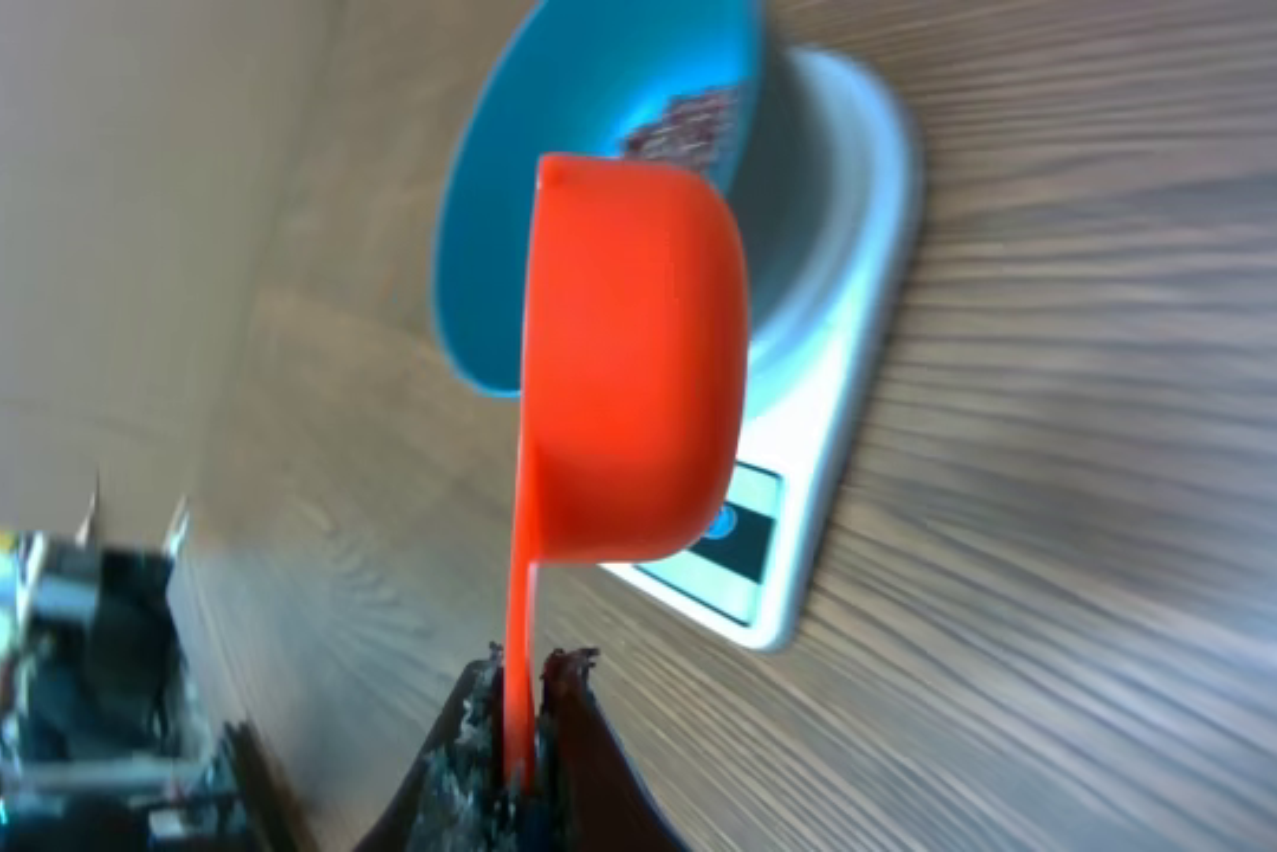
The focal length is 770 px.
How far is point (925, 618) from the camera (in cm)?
23.5
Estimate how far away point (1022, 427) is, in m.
0.225
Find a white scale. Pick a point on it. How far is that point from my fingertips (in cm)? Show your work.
Where the fingertips would meet: pixel (540, 704), depth ≈ 9.5 cm
White scale: pixel (824, 197), depth ≈ 24.1 cm
Forward = object depth − fingertip depth = 24.1 − 9.5 = 14.6 cm
Right of the fingertips ≈ 8.9 cm
Down from the fingertips ≈ -10.5 cm
Total distance = √(forward² + right² + down²) = √(14.6² + 8.9² + (-10.5)²) = 20.1 cm
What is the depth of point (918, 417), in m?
0.251
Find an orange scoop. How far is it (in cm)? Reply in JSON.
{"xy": [634, 332], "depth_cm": 9.4}
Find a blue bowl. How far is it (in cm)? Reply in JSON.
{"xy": [604, 57], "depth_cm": 31.2}
